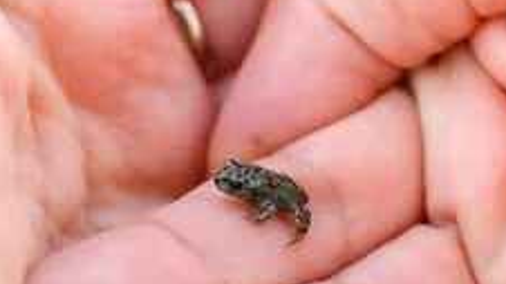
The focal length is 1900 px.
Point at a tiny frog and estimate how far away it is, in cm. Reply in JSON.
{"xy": [267, 193], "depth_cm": 28.7}
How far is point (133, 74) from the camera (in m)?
0.303
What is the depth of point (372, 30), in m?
0.306
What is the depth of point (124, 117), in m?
0.302
